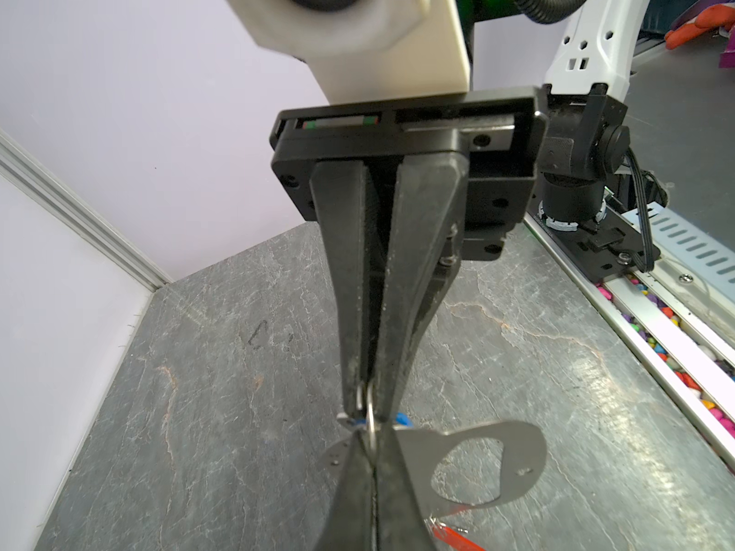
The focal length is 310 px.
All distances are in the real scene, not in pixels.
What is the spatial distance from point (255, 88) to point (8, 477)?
62.2cm

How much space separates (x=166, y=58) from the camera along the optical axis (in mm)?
477

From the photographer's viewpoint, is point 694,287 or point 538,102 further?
point 694,287

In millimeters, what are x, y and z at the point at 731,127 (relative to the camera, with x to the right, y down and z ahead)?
(453, -173, 382)

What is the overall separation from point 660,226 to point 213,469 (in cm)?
56.5

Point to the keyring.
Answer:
(494, 458)

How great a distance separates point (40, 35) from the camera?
0.441m

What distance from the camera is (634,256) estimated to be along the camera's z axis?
1.028 ft

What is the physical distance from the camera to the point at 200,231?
0.667 metres

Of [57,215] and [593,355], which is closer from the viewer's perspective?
[593,355]

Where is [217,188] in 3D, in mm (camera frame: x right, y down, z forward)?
(-298, -163, 614)

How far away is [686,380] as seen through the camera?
0.255 m

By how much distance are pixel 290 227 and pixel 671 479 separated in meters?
0.649

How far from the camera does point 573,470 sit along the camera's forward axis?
24.3cm

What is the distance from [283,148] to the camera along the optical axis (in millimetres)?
114

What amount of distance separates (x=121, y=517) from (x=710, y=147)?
0.821 m

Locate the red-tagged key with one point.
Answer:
(451, 536)

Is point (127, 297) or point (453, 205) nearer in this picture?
point (453, 205)

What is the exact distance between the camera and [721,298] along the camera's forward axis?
278 mm
